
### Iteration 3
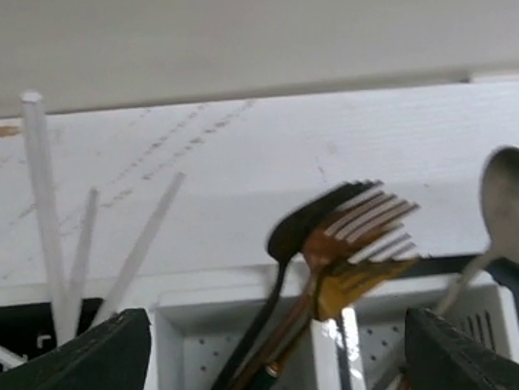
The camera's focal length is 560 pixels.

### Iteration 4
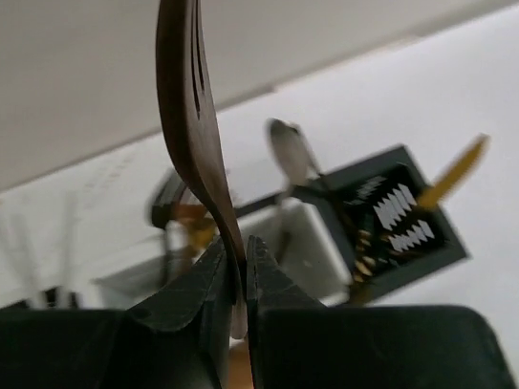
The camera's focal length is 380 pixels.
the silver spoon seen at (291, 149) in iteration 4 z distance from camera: 25 centimeters
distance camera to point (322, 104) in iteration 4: 48 centimeters
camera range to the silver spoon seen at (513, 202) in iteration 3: 23 centimeters
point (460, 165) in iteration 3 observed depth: 43 centimeters
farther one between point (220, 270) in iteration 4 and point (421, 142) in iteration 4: Point (421, 142) in iteration 4
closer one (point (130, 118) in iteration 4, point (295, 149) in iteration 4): Point (295, 149) in iteration 4
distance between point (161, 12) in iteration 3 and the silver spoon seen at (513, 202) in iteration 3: 23 centimeters
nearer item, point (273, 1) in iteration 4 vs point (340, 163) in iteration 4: Point (273, 1) in iteration 4
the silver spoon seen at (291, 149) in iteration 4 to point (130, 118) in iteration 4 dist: 23 centimeters
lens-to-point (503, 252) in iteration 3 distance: 24 centimeters
